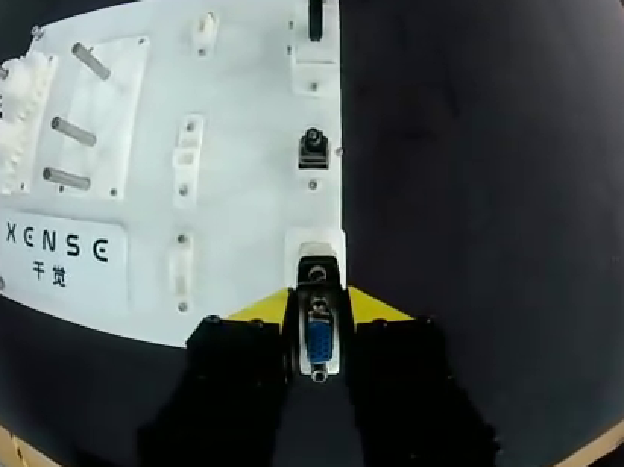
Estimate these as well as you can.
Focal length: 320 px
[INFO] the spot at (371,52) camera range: 19.4 cm.
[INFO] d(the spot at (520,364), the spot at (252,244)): 21.9 cm.
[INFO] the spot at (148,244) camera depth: 18.5 cm.
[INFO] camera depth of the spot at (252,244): 18.7 cm.
